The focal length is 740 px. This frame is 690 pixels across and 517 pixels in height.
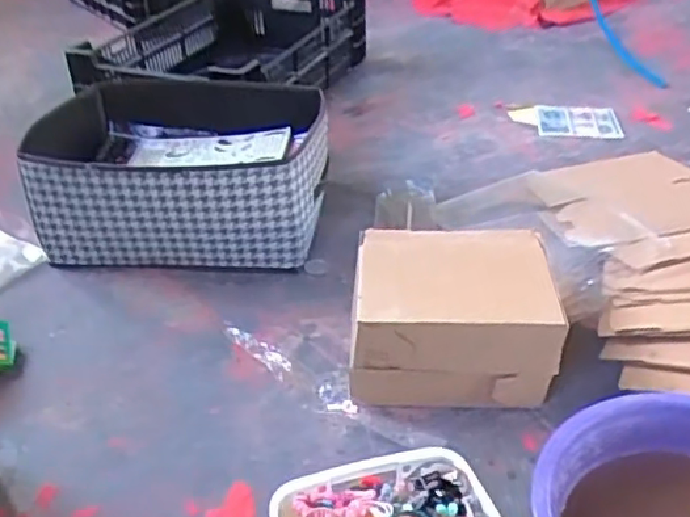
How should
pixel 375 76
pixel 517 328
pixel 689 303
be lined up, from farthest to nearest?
pixel 375 76 → pixel 689 303 → pixel 517 328

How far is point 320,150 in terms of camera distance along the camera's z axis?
115.8cm

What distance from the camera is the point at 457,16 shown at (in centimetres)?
228.8

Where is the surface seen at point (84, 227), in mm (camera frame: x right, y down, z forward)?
(-405, -48, 1155)

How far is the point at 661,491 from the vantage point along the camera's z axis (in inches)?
28.99

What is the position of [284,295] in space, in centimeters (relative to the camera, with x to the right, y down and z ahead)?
(-9.1, 5.6, 111.2)

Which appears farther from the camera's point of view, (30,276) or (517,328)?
(30,276)

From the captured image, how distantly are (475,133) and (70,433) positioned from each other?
100.7 cm

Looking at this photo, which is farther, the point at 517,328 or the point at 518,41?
the point at 518,41

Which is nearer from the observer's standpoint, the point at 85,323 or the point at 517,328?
the point at 517,328

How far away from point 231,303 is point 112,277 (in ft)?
0.738

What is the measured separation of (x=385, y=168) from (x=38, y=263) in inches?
25.35

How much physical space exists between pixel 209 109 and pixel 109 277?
395 mm

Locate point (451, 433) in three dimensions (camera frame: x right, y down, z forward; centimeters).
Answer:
(12.5, 20.4, 86.6)

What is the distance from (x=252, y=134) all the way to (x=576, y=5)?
129.2 cm

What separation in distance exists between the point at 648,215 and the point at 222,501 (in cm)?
71.6

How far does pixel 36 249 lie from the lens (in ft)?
3.979

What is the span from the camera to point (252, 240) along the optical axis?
113.4 centimetres

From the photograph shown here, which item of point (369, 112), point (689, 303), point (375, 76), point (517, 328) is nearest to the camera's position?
point (517, 328)

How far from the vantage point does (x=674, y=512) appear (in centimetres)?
72.7

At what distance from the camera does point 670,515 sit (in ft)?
2.384

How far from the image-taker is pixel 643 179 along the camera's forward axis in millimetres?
1213

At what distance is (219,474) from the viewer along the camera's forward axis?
2.714 ft
